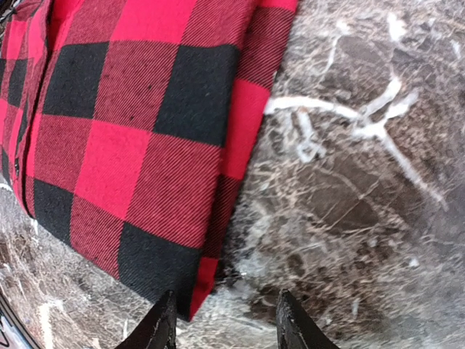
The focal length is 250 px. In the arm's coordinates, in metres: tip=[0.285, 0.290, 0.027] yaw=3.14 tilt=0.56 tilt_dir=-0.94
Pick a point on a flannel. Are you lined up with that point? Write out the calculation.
Flannel: pixel (133, 99)
Spot straight below the gripper: (238, 286)
Error right in the image ~ -0.042 m
Error up in the image ~ 0.086 m
Image right, in the arm's axes = (cos(yaw), sin(yaw)) = (cos(3.14), sin(3.14)) = (-1.000, 0.002)
Image up, in the arm's axes = (-sin(yaw), cos(yaw)) = (-0.002, -1.000)
Move = error right * image right + error up * image up = -0.042 * (-1.000, 0.002) + 0.086 * (-0.002, -1.000) = (0.042, -0.086) m
Target = tip + move = (0.285, 0.290) + (0.042, -0.086) = (0.327, 0.204) m
Length of the move = sqrt(0.042**2 + (-0.086)**2) = 0.096 m
Lined up (within 0.02 m)? 0.096 >= 0.02, so no
